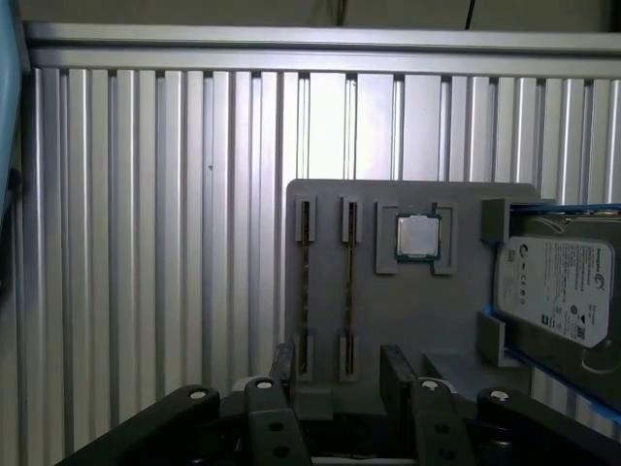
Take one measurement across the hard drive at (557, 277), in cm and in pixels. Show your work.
Real size ≈ 10.2 cm
Edges: (557, 212), (557, 376)
Apparent size = 376 - 212 = 164 px
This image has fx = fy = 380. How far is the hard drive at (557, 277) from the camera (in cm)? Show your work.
Depth = focal length * real size / apparent size = 380 * 10.2 / 164 = 23.6 cm
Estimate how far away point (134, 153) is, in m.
0.32
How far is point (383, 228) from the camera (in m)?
0.30
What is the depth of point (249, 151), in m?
0.32
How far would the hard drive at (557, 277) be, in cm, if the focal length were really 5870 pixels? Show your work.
Depth = focal length * real size / apparent size = 5870 * 10.2 / 164 = 365.1 cm
